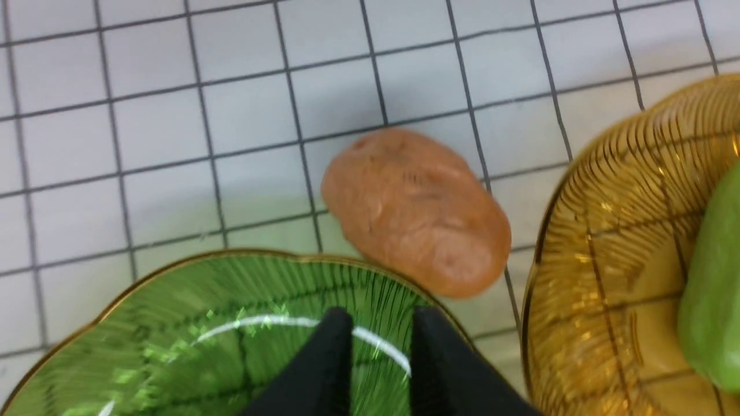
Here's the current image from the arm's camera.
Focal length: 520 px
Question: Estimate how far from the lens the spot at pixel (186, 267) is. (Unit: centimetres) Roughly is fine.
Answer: I'd say 23cm.

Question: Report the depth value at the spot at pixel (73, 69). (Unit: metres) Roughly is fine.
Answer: It's 0.28m away.

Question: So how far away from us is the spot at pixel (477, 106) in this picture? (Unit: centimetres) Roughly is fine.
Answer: 29cm or so.

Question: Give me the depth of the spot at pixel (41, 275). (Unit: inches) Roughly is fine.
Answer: Depth: 11in.

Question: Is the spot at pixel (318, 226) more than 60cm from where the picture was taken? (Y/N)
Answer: N.

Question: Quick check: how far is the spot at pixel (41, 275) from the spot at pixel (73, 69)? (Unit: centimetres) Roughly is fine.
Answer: Around 11cm, point to point.

